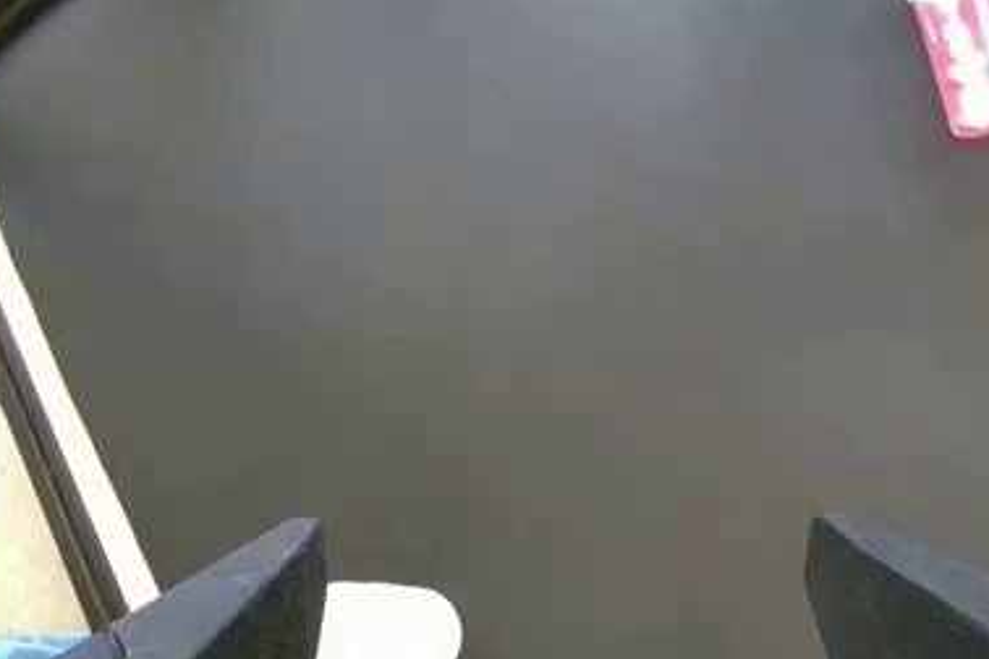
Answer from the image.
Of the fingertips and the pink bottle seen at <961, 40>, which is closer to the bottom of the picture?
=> the fingertips
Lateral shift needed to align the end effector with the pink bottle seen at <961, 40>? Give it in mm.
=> right by 137 millimetres
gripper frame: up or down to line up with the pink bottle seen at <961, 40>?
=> up
